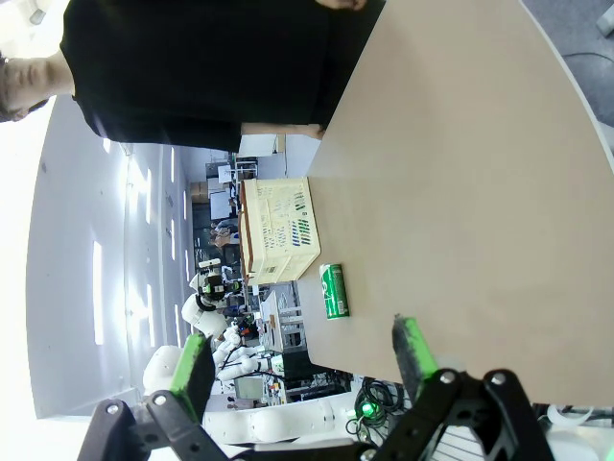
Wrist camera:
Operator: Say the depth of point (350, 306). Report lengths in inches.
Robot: 29.2 in
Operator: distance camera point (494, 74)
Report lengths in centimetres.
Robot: 29.5 cm
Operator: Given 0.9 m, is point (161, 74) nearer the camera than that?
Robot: yes
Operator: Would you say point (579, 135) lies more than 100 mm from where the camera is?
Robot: yes
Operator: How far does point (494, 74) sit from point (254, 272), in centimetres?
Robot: 78.7 cm
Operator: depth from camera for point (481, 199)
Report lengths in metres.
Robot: 0.340 m
